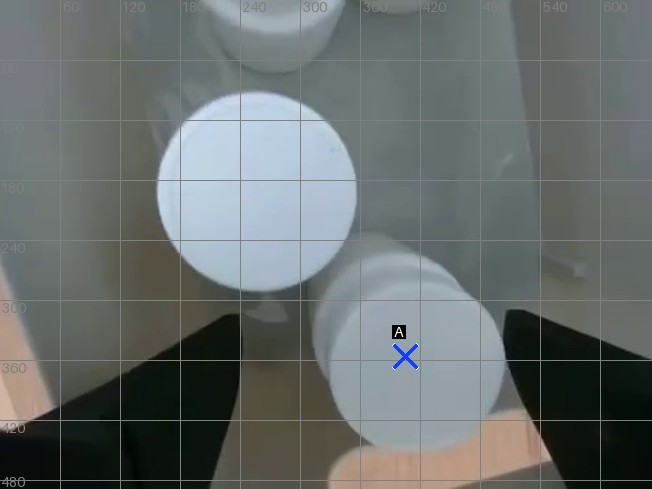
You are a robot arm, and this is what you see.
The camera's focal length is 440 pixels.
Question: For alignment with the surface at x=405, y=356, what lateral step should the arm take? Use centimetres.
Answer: right by 0.4 centimetres

